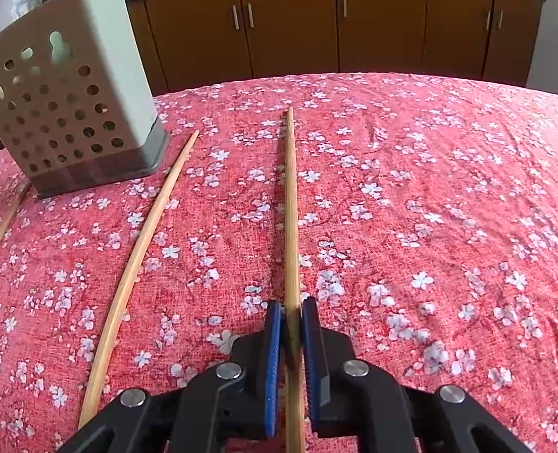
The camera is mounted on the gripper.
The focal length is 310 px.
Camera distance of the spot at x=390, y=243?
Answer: Around 14.8 centimetres.
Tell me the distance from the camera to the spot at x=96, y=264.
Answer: Around 15.8 centimetres.
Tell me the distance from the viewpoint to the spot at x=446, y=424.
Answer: Around 5.1 centimetres.
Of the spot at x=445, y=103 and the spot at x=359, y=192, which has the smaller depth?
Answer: The spot at x=359, y=192.
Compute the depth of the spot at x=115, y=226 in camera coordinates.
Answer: Around 17.7 centimetres.
